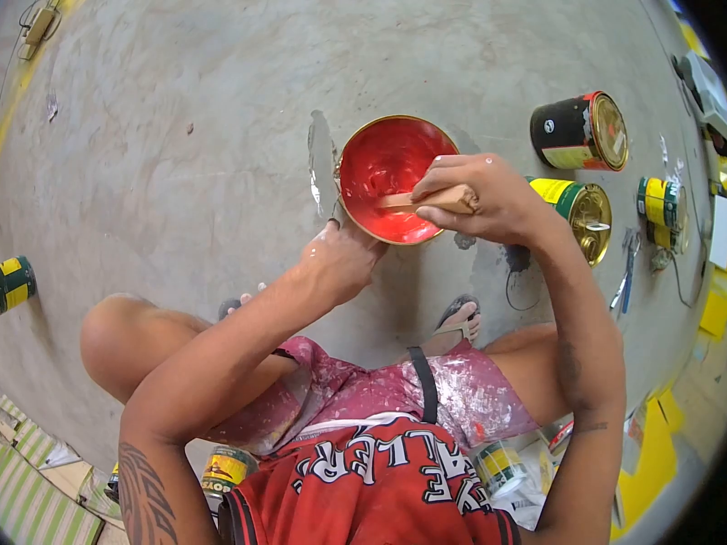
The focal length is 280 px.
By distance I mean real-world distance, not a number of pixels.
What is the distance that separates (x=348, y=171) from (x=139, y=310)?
33.8cm

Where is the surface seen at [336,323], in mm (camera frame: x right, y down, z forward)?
(-54, 105, 571)

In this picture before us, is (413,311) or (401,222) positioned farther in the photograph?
(413,311)

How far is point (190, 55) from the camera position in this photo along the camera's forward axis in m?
0.363

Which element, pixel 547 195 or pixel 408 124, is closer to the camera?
pixel 408 124

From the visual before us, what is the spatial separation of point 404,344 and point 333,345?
0.165m

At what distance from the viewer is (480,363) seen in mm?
383

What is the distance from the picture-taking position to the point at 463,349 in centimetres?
45.7

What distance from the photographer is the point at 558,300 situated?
0.239 m

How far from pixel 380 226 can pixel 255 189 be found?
25.8 cm

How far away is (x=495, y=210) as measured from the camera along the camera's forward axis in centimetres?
22.9

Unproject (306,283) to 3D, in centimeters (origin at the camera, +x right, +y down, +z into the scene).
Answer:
(-5.3, 1.1, 25.7)

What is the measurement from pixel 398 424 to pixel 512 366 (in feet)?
0.647

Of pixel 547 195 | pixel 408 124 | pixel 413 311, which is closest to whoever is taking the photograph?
pixel 408 124

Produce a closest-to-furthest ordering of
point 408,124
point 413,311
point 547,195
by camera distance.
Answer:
1. point 408,124
2. point 547,195
3. point 413,311

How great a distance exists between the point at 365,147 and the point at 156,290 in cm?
54.8

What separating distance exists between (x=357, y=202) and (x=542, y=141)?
472 mm

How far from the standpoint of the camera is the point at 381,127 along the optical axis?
0.369 meters

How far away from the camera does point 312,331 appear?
0.565m

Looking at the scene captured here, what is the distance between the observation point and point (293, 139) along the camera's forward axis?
1.521 feet

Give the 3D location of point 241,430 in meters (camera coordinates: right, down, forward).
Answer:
(-0.154, 0.212, 0.299)

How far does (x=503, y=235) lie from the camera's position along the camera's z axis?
0.238 metres

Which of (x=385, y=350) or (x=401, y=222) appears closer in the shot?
(x=401, y=222)
